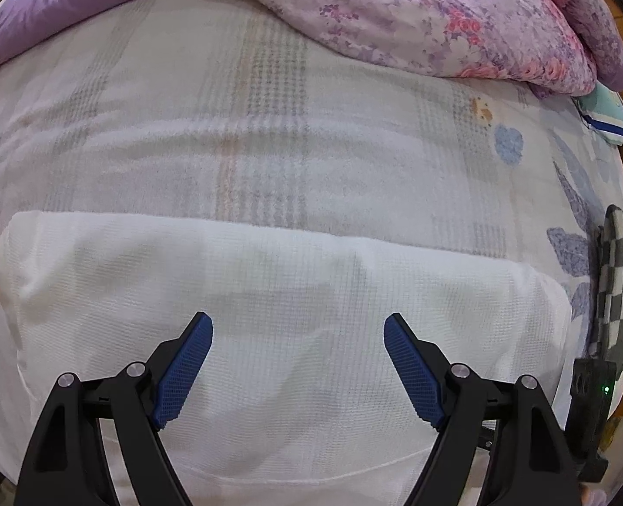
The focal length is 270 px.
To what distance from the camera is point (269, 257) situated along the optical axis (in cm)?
18.2

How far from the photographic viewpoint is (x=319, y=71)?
22.9 centimetres

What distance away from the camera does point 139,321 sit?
0.164 m

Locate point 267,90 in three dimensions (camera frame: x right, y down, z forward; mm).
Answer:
(-40, -153, 218)

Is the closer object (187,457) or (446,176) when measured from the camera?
(187,457)

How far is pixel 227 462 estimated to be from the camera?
0.158 m

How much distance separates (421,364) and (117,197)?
0.805 feet

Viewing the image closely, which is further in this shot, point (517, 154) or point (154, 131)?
point (517, 154)

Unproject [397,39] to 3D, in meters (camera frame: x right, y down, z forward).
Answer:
(0.102, -0.242, 0.221)

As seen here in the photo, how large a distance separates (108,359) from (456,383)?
228mm

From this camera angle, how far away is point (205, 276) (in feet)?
0.575

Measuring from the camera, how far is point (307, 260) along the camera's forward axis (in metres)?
0.185

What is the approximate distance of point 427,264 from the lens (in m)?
0.193

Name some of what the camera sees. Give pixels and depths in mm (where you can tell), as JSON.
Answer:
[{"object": "checkered cloth", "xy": [620, 279]}, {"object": "white garment", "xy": [289, 297], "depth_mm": 181}, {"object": "floral quilt", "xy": [429, 23]}, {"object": "bed", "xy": [255, 149], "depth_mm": 208}]

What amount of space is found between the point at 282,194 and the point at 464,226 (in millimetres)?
178

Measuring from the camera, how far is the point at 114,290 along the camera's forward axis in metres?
0.165

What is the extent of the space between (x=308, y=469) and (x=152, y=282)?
0.634 ft
